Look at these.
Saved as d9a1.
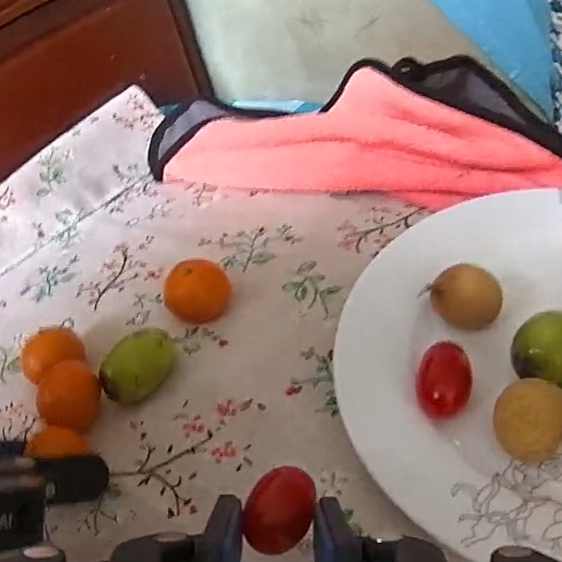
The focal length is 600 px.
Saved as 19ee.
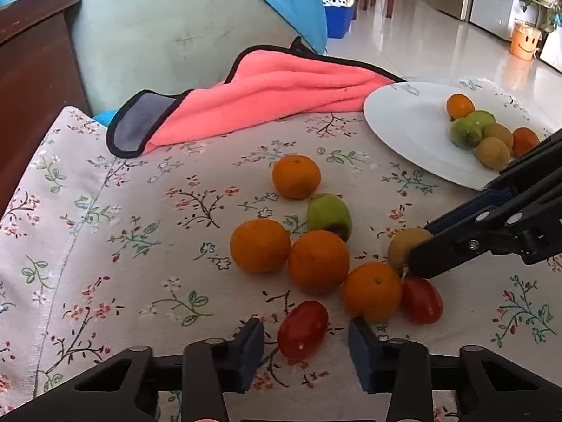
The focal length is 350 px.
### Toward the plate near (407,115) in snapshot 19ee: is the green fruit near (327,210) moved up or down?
up

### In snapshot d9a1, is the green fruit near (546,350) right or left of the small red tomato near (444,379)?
right

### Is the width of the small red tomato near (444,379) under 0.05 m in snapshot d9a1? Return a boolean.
true

